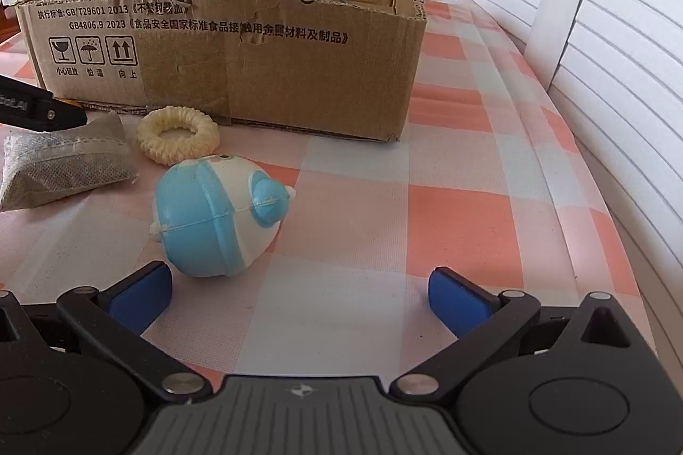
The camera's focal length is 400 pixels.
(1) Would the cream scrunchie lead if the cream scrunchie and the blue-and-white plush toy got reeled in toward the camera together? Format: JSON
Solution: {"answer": "no"}
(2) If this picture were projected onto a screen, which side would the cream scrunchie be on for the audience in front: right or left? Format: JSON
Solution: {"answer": "left"}
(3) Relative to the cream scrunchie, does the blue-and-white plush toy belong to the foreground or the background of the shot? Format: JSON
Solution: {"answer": "the foreground"}
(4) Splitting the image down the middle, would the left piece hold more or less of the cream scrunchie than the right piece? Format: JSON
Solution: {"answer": "more"}
